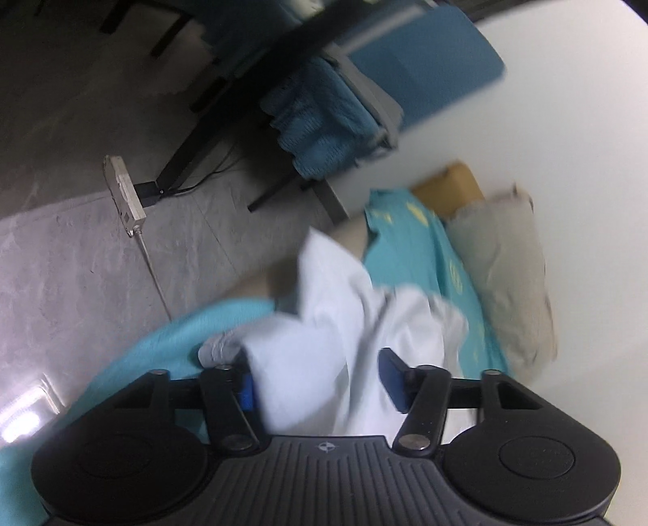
Looking at this photo, is the surface at column 148, row 172 or the white power strip farther from where the picture was taken? Don't guess: give absent if it isn't shown.
The surface at column 148, row 172.

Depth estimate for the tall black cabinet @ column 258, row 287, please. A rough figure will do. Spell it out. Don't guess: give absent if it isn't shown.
absent

Give the pixel coordinates of the grey concrete floor. Don't guess: give absent if it isn't shown.
column 81, row 242

